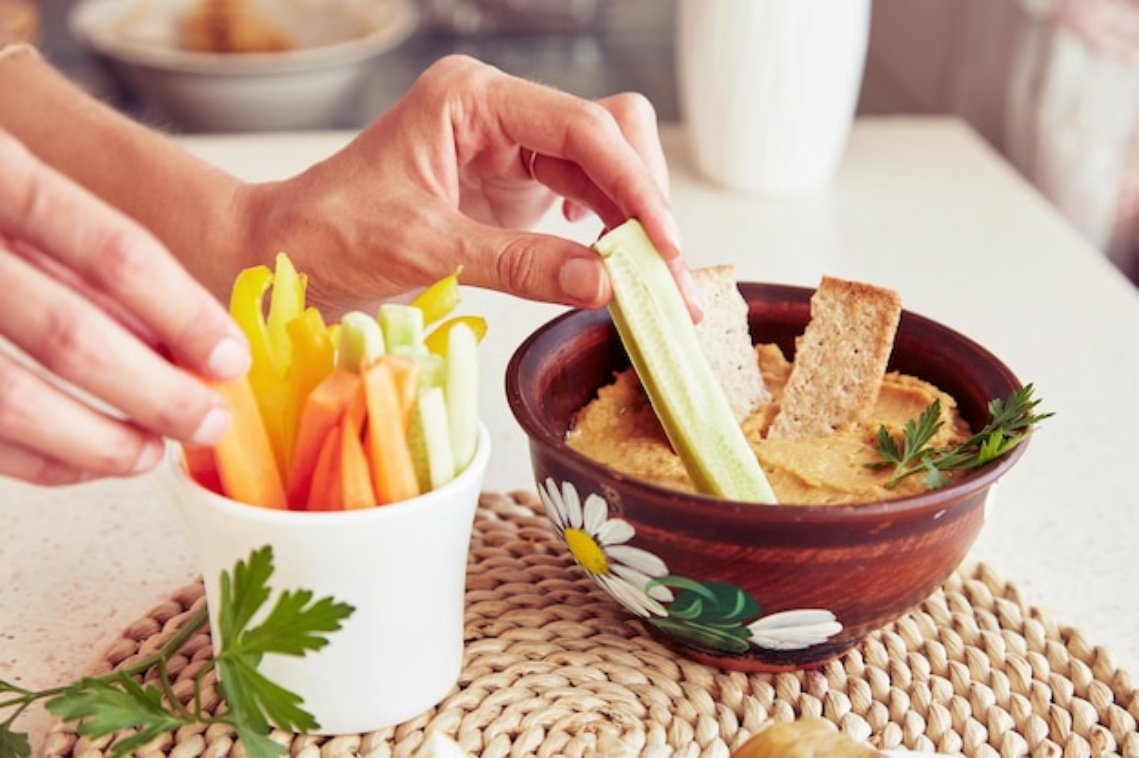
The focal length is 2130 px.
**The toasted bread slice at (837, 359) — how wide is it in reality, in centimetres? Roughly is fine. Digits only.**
3

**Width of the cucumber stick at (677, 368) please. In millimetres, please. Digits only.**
21

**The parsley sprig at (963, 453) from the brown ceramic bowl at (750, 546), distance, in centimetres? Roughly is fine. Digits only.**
9

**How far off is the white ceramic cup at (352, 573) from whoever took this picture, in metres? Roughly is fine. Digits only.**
0.64

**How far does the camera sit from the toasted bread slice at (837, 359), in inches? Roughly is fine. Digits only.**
29

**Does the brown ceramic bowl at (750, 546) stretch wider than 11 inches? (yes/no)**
No.

